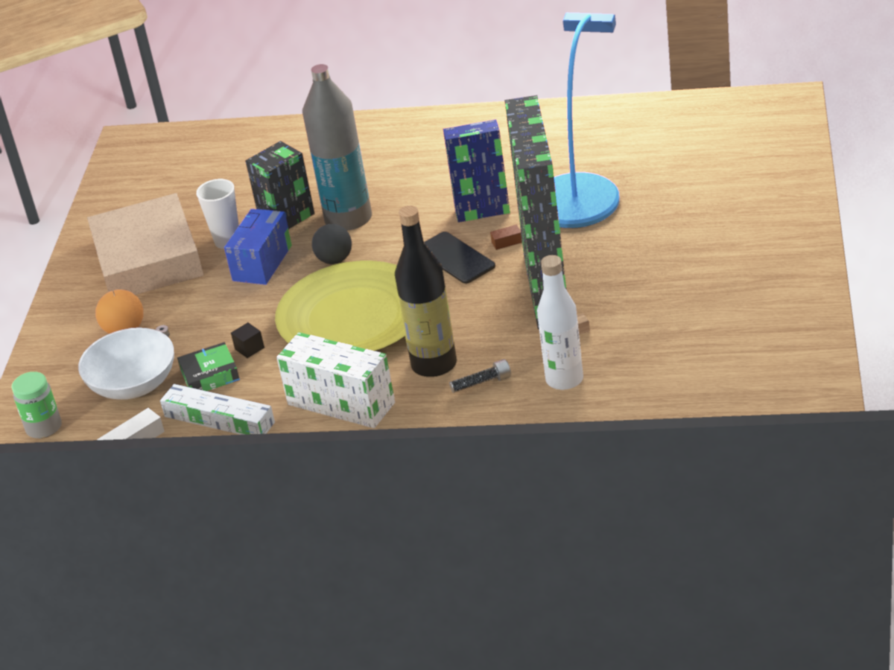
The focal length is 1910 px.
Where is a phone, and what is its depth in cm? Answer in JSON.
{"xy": [459, 257], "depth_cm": 330.2}
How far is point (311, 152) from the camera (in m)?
3.345
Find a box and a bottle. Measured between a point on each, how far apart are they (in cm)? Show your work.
Box: pixel (477, 170), depth ≈ 333.6 cm
Bottle: pixel (423, 301), depth ≈ 297.8 cm
Difference in the image plane ≈ 25.1 cm
Depth difference = 333.6 - 297.8 = 35.8 cm
Total distance = √(difference in the image plane² + depth difference²) = √(25.1² + 35.8²) = 43.7 cm
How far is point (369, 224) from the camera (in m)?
3.429
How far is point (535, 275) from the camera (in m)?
3.064
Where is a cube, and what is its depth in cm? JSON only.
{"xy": [247, 340], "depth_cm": 315.4}
